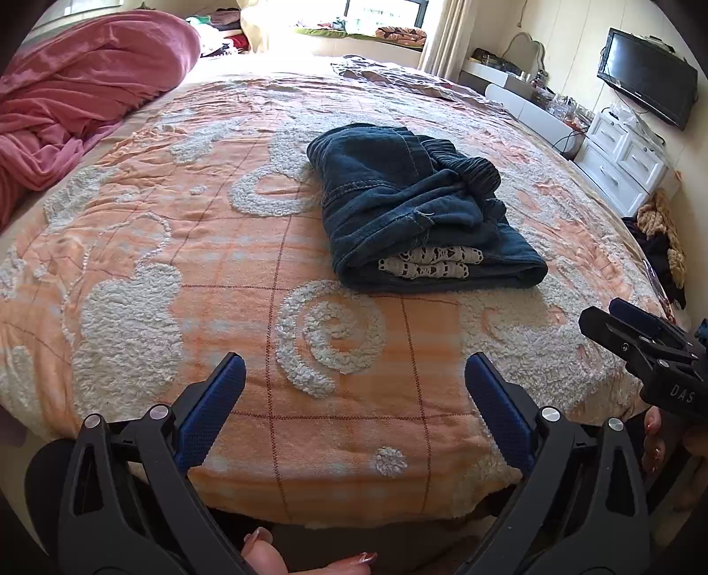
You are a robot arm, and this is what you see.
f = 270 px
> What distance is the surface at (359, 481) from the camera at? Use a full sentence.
The depth of the surface at (359, 481) is 11.2 cm.
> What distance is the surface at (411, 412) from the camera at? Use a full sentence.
The depth of the surface at (411, 412) is 13.2 cm.
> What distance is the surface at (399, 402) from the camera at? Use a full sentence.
The depth of the surface at (399, 402) is 13.4 cm.
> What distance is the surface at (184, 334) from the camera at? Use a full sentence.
The depth of the surface at (184, 334) is 13.2 cm.
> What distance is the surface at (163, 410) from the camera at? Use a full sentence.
The depth of the surface at (163, 410) is 6.2 cm.
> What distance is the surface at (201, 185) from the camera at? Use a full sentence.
The depth of the surface at (201, 185) is 23.1 cm.
